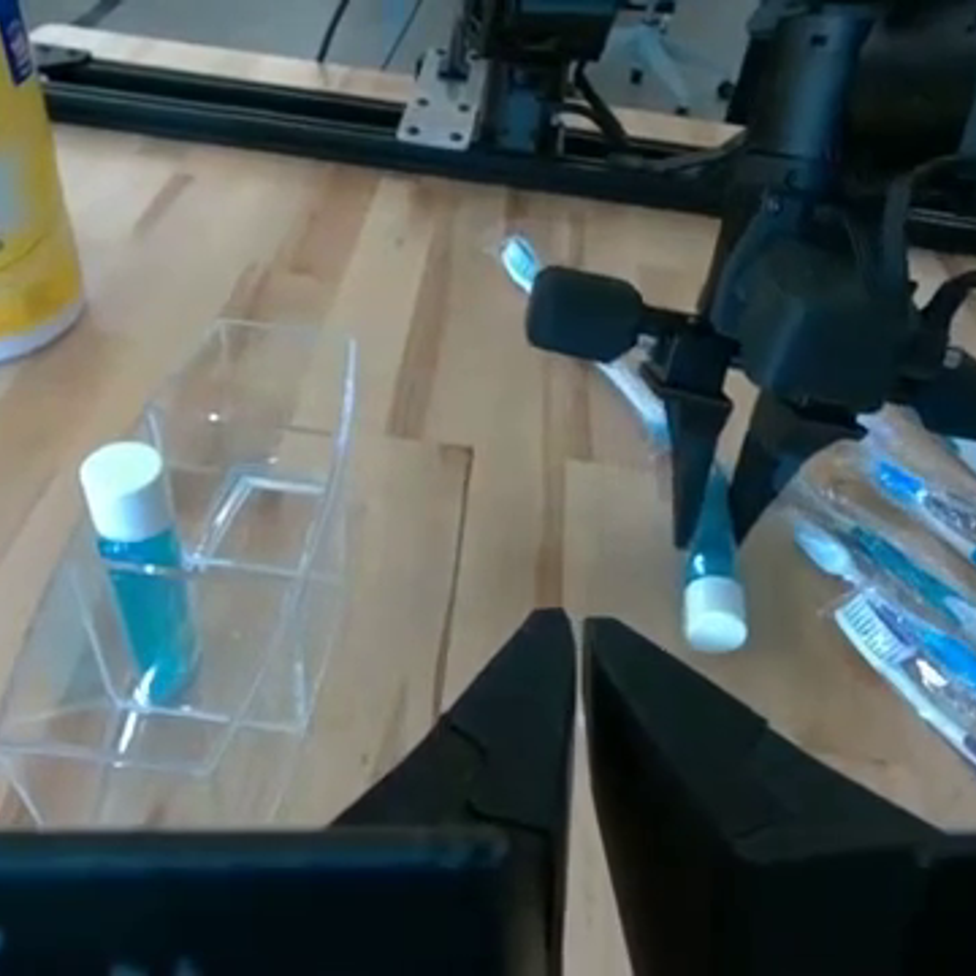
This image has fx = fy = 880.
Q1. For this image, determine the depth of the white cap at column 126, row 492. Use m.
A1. Roughly 0.251 metres.

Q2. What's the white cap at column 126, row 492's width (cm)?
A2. Something like 2.2 centimetres.

